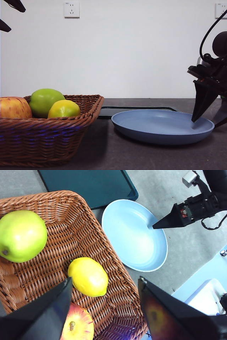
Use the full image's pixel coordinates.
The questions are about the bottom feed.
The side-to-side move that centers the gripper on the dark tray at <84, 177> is 5cm left.
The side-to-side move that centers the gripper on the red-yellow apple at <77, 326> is 4cm left.
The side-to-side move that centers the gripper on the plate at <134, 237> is 8cm right.
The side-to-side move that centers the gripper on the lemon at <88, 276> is 3cm left.
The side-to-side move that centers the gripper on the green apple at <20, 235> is 12cm left.
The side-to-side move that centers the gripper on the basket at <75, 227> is 6cm left.
